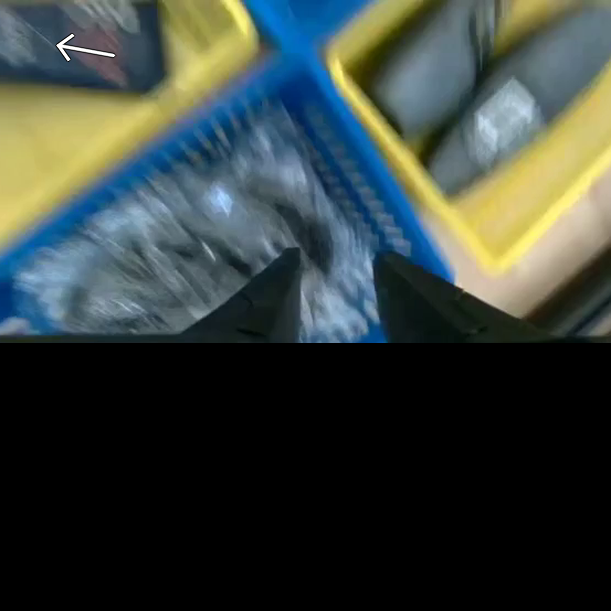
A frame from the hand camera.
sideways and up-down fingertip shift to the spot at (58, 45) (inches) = 4.4 to the left and 2.5 up
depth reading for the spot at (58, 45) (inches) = 5.8
